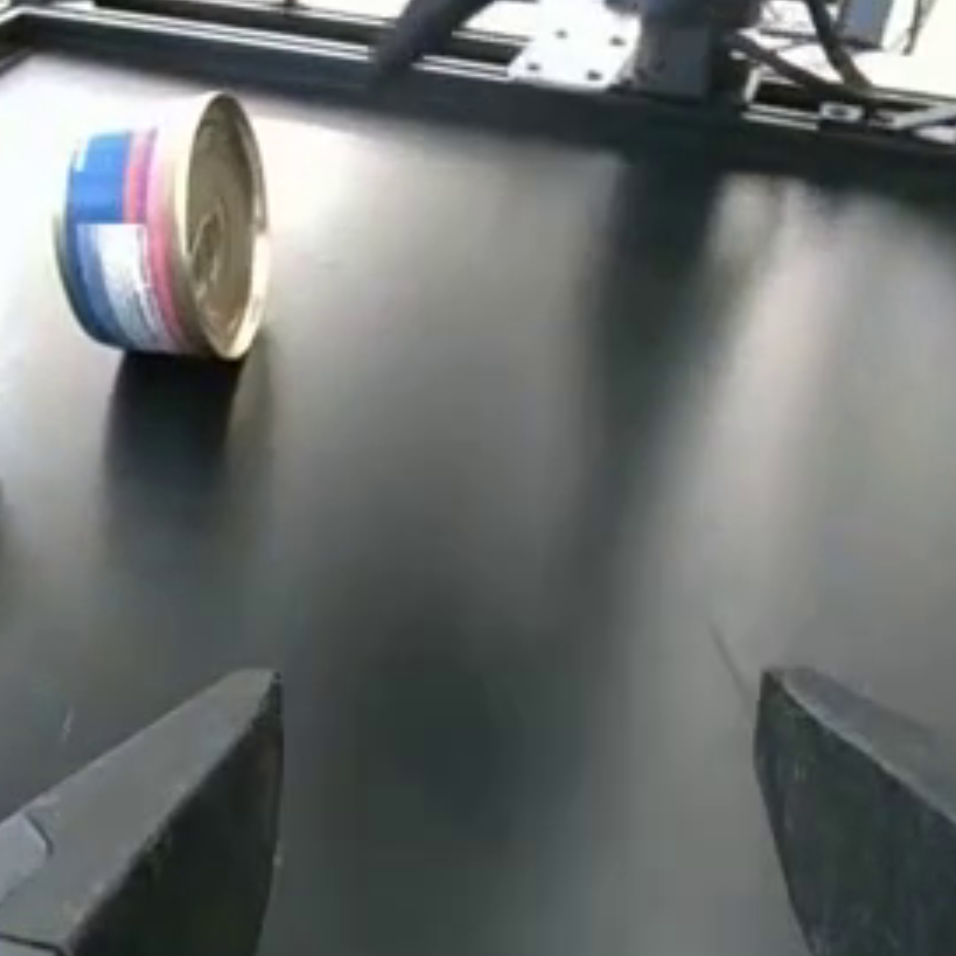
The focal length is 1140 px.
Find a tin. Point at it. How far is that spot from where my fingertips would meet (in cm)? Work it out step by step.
Where the fingertips would meet: at (537, 727), depth ≈ 11.0 cm
Tin: at (173, 229), depth ≈ 34.1 cm
Ahead = object depth - fingertip depth = 34.1 - 11.0 = 23.1 cm
Right of the fingertips ≈ -8.8 cm
Down from the fingertips ≈ -10.9 cm
Total distance = sqrt(ahead^2 + right^2 + down^2) = sqrt(23.1^2 + (-8.8)^2 + (-10.9)^2) = 27.0 cm
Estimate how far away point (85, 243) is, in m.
0.350
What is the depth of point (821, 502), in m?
0.340
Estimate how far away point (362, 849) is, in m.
0.247
